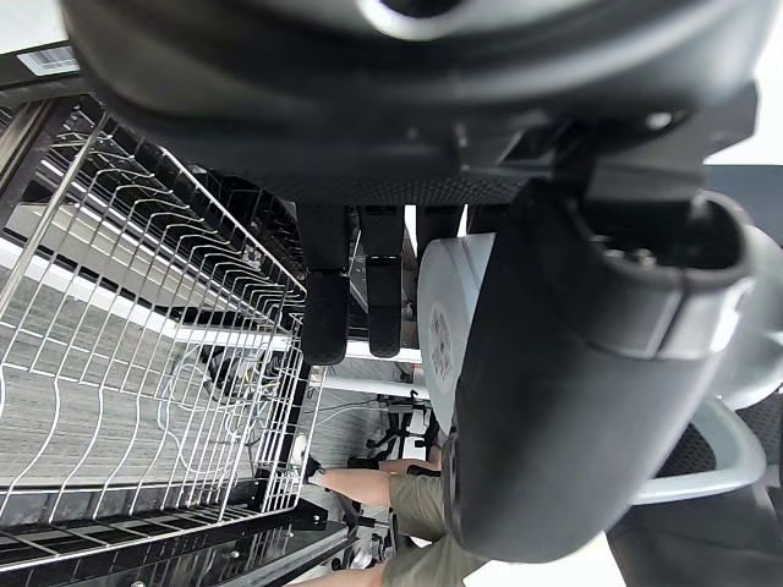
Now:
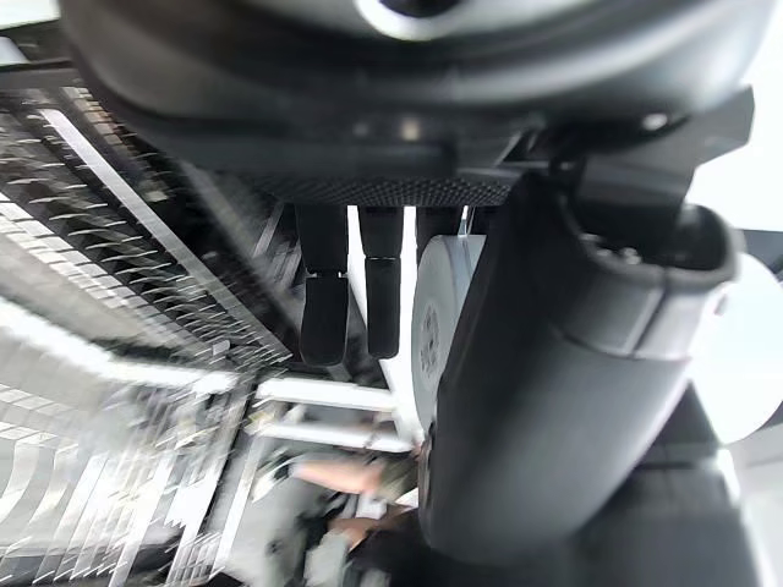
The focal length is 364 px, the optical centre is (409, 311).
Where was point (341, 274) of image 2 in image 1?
on the gripper
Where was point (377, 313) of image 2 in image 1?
moved
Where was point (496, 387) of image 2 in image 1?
on the gripper
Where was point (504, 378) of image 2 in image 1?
on the gripper
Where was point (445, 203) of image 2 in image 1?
on the gripper
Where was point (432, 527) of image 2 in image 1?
on the gripper
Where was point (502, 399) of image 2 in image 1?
on the gripper
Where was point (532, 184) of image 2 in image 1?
on the gripper
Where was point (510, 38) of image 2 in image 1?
on the gripper
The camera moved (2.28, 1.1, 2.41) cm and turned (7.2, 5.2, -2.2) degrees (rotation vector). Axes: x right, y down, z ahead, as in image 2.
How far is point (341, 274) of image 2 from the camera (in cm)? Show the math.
In image 1: it moves with the camera, so can't triangulate
Depth ≈ 15.1 cm
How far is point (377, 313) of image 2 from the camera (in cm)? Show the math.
In image 1: it moved, so can't triangulate
Depth ≈ 16.0 cm
